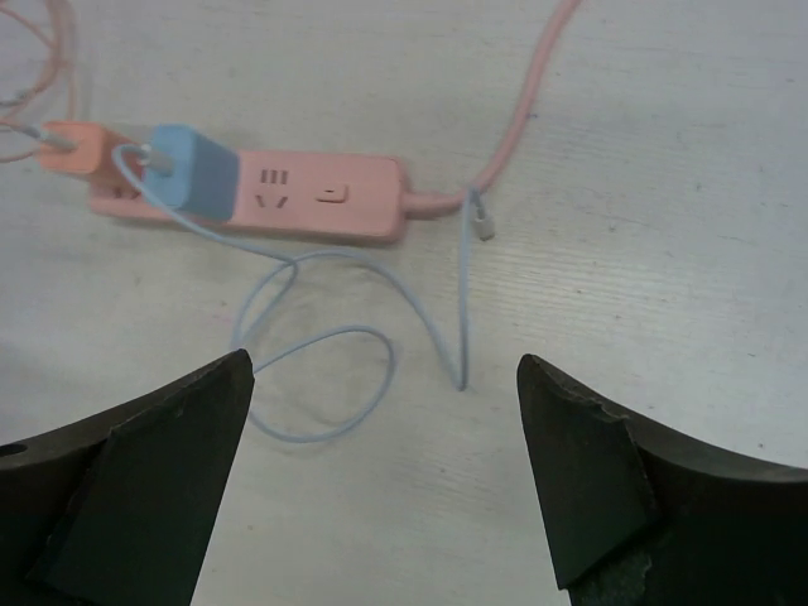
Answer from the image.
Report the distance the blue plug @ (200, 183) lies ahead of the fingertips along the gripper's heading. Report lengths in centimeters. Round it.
13
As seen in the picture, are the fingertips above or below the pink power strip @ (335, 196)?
Below
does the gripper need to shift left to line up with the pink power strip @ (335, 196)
Yes
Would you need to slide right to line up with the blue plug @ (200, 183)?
No
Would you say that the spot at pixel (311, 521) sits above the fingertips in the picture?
No
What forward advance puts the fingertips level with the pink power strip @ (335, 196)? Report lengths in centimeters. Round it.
14
